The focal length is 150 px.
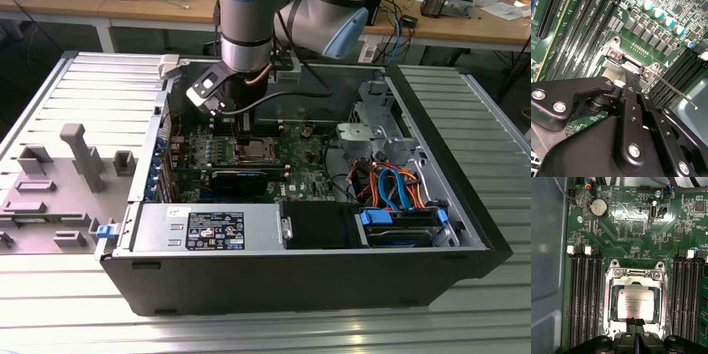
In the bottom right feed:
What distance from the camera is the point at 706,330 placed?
15.0cm

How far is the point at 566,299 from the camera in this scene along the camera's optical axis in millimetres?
184

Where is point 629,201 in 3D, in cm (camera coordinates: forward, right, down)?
(18.0, 1.3, -7.9)

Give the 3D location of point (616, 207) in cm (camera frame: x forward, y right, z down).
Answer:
(18.2, -0.3, -7.2)

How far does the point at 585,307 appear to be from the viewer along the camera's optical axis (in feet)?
0.60

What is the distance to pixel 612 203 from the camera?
0.18m

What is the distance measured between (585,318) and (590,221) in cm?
12.1

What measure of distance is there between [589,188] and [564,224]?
0.05 m

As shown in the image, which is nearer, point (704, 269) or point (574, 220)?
point (704, 269)

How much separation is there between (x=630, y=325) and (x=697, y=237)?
0.13m

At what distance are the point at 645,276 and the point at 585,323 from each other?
95 millimetres

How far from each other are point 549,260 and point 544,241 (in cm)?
2.1

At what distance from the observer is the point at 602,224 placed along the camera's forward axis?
0.600 feet

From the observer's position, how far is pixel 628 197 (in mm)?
181

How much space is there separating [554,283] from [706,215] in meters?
0.20

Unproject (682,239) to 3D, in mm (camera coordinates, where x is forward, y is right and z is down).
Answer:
(174, 77, -31)

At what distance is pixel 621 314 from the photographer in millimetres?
172

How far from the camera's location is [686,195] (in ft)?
0.57

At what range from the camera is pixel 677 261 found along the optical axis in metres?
0.17
